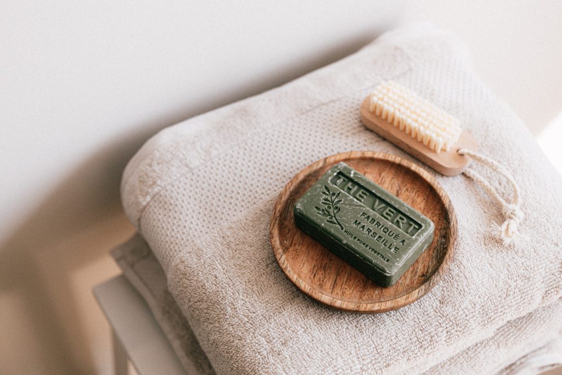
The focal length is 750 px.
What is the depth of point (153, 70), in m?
0.542
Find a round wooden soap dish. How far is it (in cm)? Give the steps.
Location: (338, 273)
Endpoints: (278, 261), (453, 213)
Size in the image = √((453 - 278)² + (261 - 213)²) = 181 px
Real size ≈ 11.6 cm
Depth = focal length × real size / size in the image = 750 × 11.6 / 181 = 48.1 cm
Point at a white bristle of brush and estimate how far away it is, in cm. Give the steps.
Location: (415, 116)
Endpoints: (372, 91), (455, 140)
Size in the image = √((455 - 372)² + (140 - 91)²) = 96 px
Real size ≈ 6.8 cm
Depth = focal length × real size / size in the image = 750 × 6.8 / 96 = 53.1 cm
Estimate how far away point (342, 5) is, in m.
0.594
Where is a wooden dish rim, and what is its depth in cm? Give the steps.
Location: (358, 304)
Endpoints: (271, 227), (454, 247)
Size in the image = √((454 - 271)² + (247 - 227)²) = 184 px
Real size ≈ 11.8 cm
Depth = focal length × real size / size in the image = 750 × 11.8 / 184 = 48.1 cm
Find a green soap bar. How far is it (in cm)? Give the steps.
Location: (364, 224)
Endpoints: (307, 190), (419, 256)
Size in the image = √((419 - 307)² + (256 - 190)²) = 130 px
Real size ≈ 8.1 cm
Depth = focal length × real size / size in the image = 750 × 8.1 / 130 = 46.7 cm
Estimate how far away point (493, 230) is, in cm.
49.1
